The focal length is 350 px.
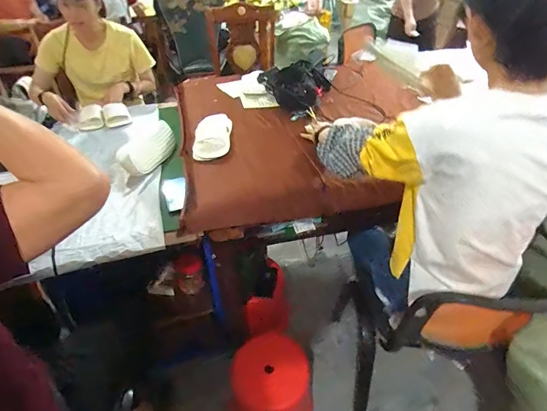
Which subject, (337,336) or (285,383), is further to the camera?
(337,336)

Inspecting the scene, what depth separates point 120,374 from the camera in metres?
1.171

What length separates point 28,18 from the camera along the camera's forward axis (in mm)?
2126

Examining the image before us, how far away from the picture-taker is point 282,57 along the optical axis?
103.46 inches

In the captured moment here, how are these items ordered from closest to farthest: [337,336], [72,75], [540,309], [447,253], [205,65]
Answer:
[540,309], [447,253], [337,336], [72,75], [205,65]

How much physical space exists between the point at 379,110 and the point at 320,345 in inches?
36.72

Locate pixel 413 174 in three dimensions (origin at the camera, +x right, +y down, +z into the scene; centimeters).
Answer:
(28.4, -6.2, 71.0)

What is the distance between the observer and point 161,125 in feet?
3.968

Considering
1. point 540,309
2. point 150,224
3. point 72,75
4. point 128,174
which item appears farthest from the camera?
point 72,75

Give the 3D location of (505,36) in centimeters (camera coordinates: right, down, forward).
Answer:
(35.0, -25.5, 52.8)

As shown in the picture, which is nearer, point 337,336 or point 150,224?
point 150,224

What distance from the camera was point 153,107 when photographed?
4.804ft

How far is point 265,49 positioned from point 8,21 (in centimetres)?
166.3

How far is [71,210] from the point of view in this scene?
1.574ft

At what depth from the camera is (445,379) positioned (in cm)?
120.3

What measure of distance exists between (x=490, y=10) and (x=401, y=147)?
0.246 m

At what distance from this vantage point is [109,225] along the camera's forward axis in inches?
36.61

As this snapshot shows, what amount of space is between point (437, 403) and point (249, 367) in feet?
2.099

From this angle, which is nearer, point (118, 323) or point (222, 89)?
point (118, 323)

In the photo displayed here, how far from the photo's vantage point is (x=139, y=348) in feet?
3.859

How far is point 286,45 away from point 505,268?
2197mm

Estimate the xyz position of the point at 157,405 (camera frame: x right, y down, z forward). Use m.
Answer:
(-0.369, 0.637, 1.118)

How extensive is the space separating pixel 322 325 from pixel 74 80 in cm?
153.2
